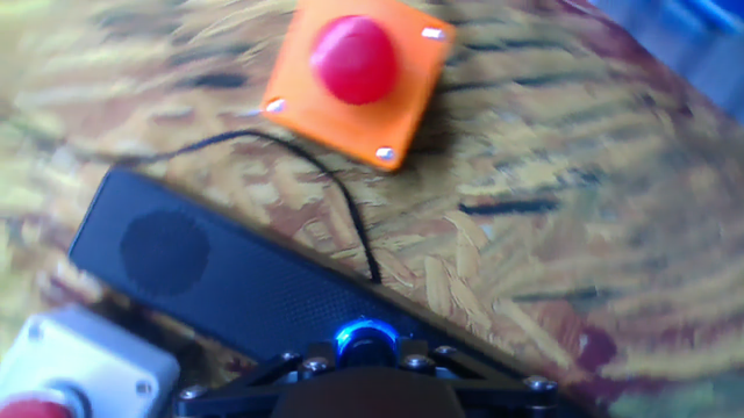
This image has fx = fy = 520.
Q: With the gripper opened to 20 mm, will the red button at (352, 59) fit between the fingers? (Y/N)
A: N.
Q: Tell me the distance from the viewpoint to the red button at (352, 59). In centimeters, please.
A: 23.4 cm.
